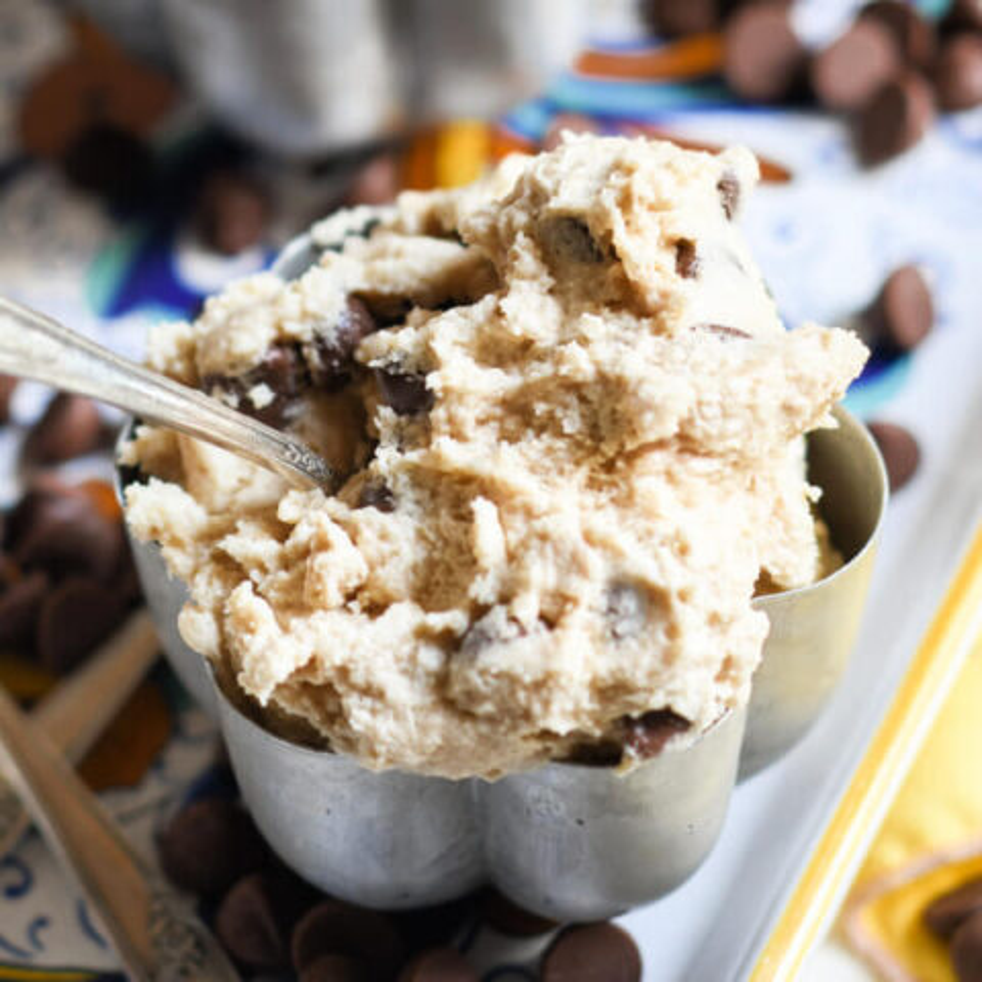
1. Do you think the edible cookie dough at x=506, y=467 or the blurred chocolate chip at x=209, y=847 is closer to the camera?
The edible cookie dough is in front.
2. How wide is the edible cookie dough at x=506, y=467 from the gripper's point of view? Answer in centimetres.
Roughly 6.9 centimetres.
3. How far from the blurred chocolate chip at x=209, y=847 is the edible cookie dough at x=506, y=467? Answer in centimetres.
Roughly 6.9 centimetres in a straight line.
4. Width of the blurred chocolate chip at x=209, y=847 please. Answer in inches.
Looks like 0.5 inches.
